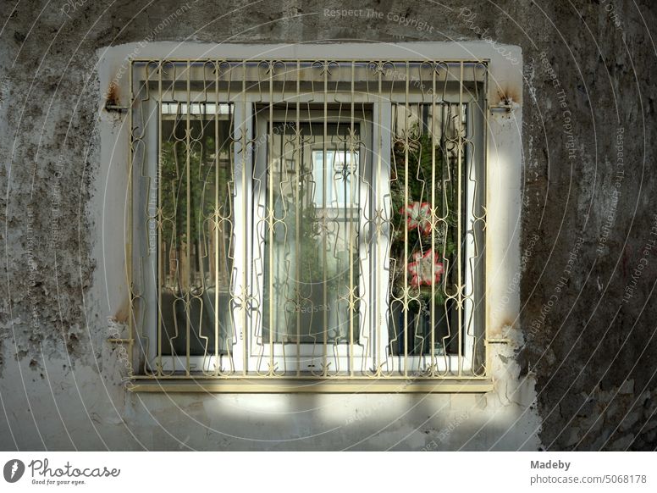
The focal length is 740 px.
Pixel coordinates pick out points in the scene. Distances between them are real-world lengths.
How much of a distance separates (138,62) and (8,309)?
149cm

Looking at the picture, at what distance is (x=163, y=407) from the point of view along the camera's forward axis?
13.1 feet

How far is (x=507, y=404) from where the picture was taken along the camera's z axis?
13.2 feet

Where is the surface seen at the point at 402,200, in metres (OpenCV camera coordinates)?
(0.40, -0.25, 4.05)

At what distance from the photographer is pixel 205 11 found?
401 cm

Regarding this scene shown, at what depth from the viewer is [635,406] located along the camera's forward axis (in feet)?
13.6

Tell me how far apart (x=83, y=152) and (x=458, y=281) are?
214 centimetres

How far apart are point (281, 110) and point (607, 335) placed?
7.15 ft

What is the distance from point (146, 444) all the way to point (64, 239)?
1.18m

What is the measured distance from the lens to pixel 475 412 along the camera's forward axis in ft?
13.2

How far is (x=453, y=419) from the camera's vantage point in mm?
4019

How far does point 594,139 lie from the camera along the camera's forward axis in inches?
160

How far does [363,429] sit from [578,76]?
7.38ft

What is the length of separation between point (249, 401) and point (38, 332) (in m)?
1.18

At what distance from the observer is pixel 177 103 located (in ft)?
13.3

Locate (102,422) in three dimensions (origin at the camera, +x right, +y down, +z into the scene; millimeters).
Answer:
(-1214, 945, 3987)

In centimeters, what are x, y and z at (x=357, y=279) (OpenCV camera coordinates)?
(16, 18, 409)

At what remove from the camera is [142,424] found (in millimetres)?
3992
